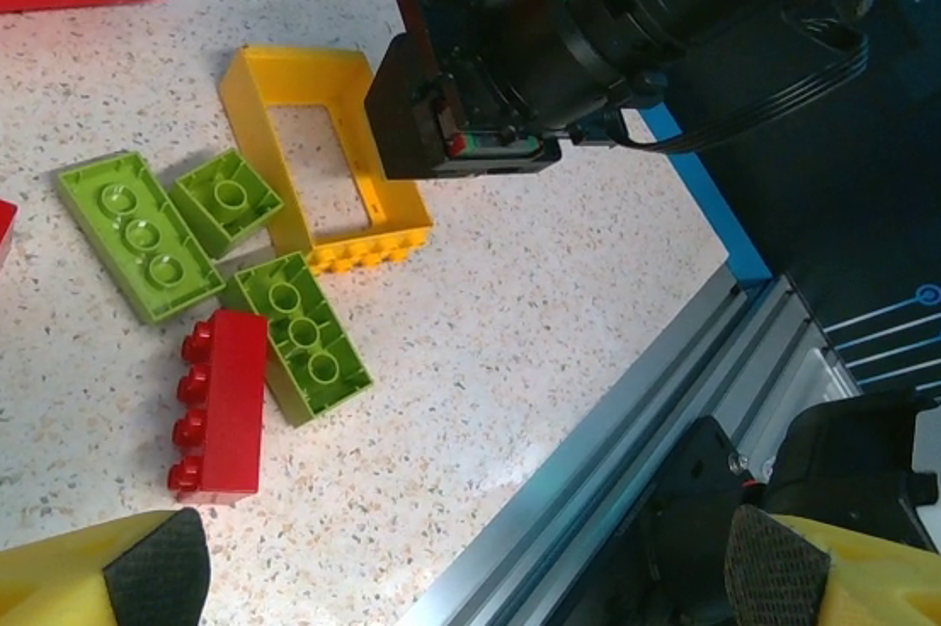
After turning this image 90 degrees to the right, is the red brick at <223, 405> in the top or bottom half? Top
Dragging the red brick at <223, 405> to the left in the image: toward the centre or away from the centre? Away from the centre
